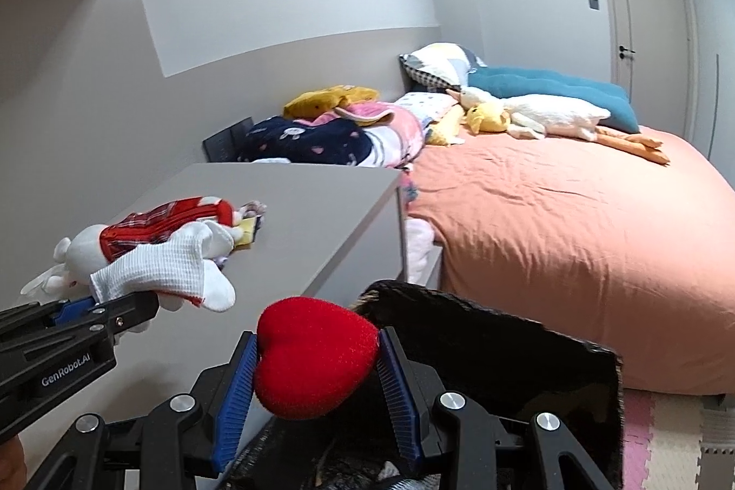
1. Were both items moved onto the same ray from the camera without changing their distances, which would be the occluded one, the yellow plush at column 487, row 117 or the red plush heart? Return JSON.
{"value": "the yellow plush"}
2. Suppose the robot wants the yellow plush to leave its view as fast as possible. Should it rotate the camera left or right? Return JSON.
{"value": "left"}
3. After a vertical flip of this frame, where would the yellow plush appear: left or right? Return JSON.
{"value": "right"}
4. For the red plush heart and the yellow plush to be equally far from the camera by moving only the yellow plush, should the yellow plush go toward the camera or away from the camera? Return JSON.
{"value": "toward the camera"}
